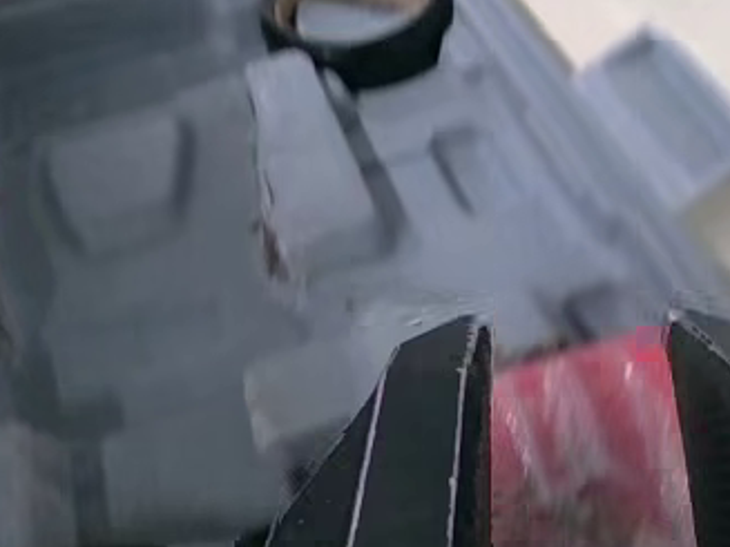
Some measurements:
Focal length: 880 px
how far away is the red tape measure at (572, 536) from pixel (34, 286)
[A] 0.100 m
[B] 0.298 m
[C] 0.173 m
[D] 0.058 m
Answer:
A
What's the camera depth reading for the red tape measure at (572, 536)?
[A] 0.188 m
[B] 0.341 m
[C] 0.104 m
[D] 0.618 m
Answer:
C
Need to know the nearer one: pixel (597, 438) or pixel (626, 112).
[A] pixel (597, 438)
[B] pixel (626, 112)
Answer:
A
